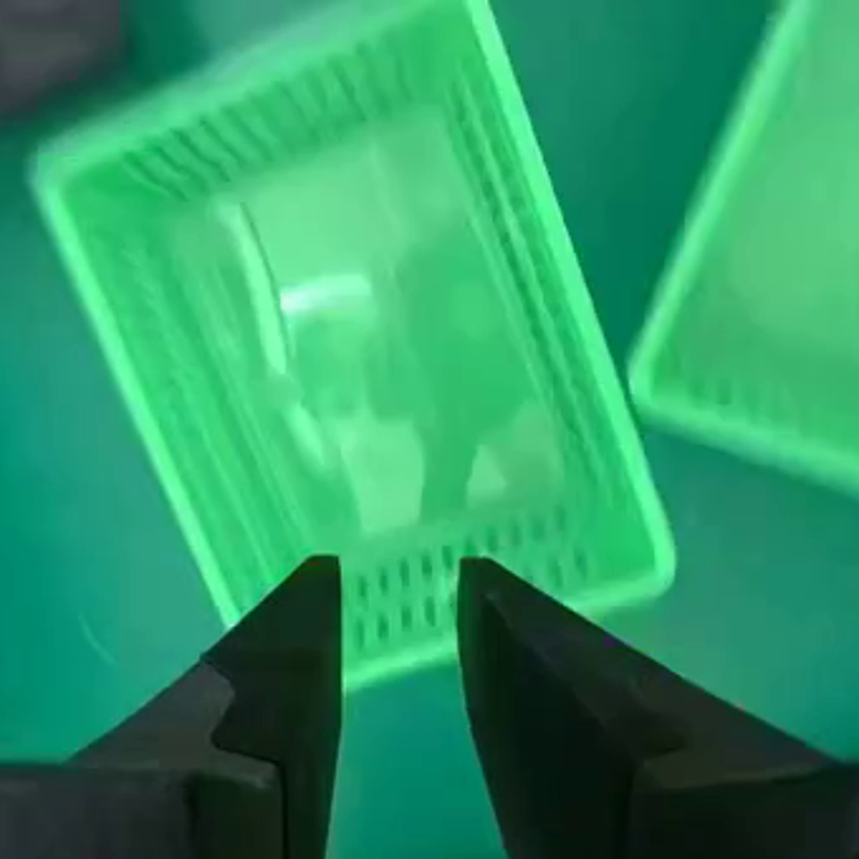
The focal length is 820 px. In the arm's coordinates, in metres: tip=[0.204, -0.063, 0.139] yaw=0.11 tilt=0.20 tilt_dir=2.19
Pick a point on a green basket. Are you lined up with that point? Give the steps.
Green basket: at (360, 380)
Where the gripper would land: (411, 438)
Gap right in the image: about -0.017 m
Gap up in the image: about 0.019 m
Image right, in the arm's axes = (cos(yaw), sin(yaw)) = (cos(0.11), sin(0.11)) = (0.994, 0.110)
Image up, in the arm's axes = (-sin(yaw), cos(yaw)) = (-0.110, 0.994)
Move = gap right * image right + gap up * image up = -0.017 * (0.994, 0.110) + 0.019 * (-0.110, 0.994) = (-0.019, 0.017) m
New position = tip + move = (0.204, -0.063) + (-0.019, 0.017) = (0.185, -0.046) m
Length of the move = sqrt((-0.019)^2 + 0.017^2) = 0.025 m
Lined up (within 0.02 m)? 0.025 >= 0.02, so no
